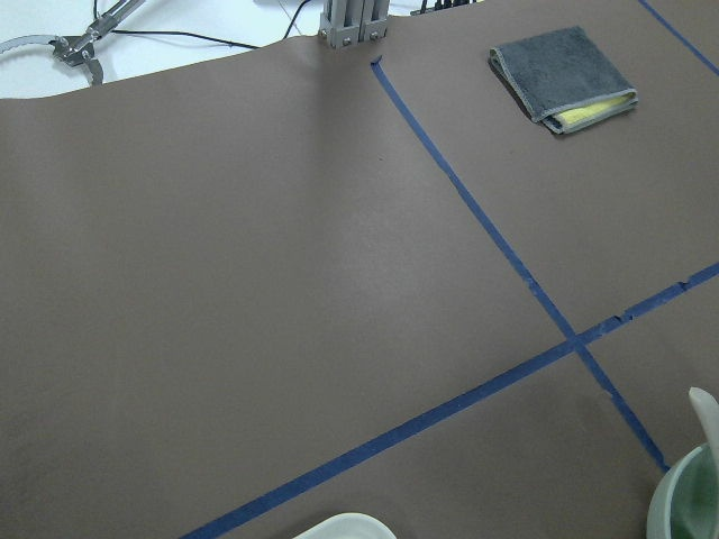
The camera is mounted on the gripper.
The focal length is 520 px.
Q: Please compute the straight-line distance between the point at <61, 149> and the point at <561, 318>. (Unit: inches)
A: 17.2
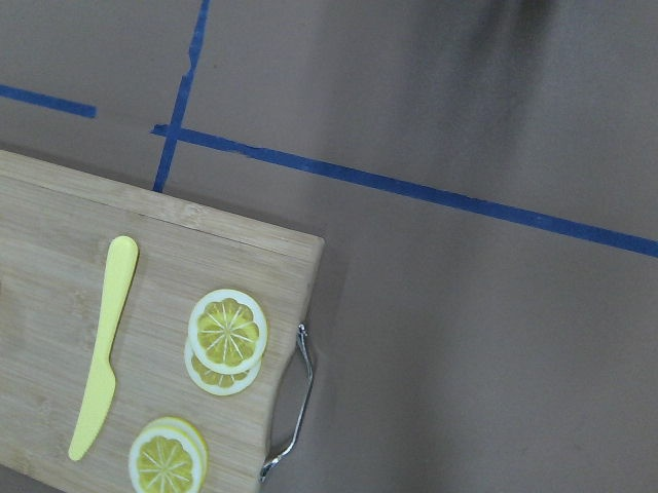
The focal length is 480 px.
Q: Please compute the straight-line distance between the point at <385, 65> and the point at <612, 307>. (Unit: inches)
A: 8.9
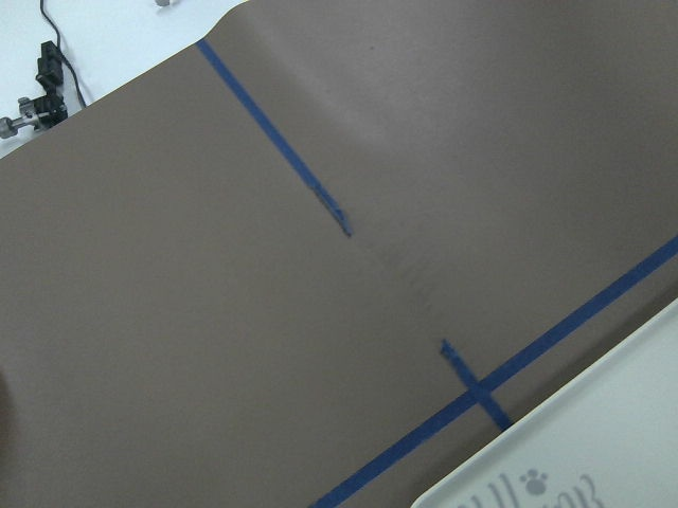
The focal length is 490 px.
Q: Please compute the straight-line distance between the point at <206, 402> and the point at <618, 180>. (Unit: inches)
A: 13.5
